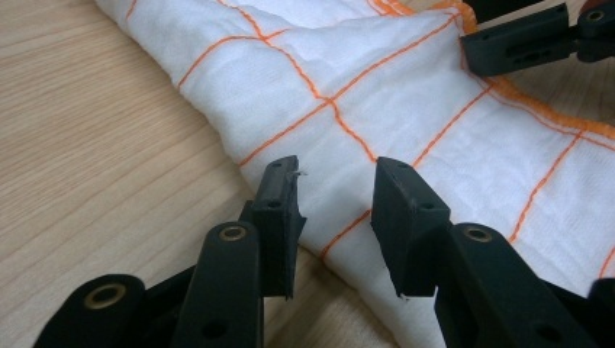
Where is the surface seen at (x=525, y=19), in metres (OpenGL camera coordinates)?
(0.093, 0.066, -0.133)

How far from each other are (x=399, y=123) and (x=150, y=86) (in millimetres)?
109

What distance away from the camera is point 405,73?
137mm

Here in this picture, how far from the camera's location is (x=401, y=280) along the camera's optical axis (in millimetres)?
78

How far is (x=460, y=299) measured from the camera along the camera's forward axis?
6.3cm

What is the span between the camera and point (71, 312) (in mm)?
53

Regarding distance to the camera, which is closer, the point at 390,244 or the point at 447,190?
the point at 390,244

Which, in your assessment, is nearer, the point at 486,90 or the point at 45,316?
the point at 45,316

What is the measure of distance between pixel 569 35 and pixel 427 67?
0.055 meters

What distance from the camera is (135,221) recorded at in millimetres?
109

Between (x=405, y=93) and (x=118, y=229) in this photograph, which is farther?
(x=405, y=93)

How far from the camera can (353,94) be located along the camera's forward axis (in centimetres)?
12.8

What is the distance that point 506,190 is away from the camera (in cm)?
13.0

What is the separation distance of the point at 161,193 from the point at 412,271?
0.292 ft

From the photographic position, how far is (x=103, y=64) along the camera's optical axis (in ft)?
0.455

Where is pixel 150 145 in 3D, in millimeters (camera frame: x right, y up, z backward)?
(-62, 11, -123)

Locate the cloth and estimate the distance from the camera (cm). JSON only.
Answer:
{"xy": [363, 87], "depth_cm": 13.0}
